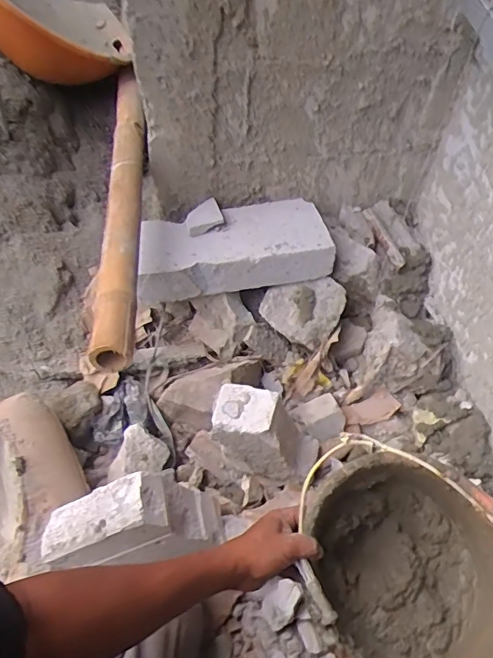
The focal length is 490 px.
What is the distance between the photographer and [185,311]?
3.301ft

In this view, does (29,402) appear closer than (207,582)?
No

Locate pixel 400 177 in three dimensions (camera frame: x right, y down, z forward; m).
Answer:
(0.323, -0.317, 1.032)

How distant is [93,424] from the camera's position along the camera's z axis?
0.91m

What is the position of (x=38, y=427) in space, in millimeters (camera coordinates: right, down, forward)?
(-343, 161, 811)

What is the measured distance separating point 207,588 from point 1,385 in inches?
24.08

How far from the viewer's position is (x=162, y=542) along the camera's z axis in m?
0.68

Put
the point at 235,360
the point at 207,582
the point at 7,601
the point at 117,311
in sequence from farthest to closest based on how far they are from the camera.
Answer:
the point at 235,360 > the point at 117,311 > the point at 207,582 > the point at 7,601

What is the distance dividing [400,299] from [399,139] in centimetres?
31.6

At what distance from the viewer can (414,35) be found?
31.93 inches

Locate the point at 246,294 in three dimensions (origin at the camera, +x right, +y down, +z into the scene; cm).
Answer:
(0.1, -7.0, 101.0)

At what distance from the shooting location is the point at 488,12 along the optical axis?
2.204 feet

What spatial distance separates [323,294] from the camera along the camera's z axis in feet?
3.20

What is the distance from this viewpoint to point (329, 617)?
55.1 cm

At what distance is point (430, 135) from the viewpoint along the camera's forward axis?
0.95m

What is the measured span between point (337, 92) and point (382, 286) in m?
0.38

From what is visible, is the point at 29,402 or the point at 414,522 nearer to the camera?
the point at 414,522

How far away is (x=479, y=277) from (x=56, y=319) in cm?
79.5

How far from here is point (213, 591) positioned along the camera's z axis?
540 mm

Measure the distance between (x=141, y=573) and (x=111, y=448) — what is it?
1.436 ft

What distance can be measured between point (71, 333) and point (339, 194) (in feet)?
2.08

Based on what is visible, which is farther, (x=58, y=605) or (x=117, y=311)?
(x=117, y=311)

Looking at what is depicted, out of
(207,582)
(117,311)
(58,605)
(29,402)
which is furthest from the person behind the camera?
(29,402)
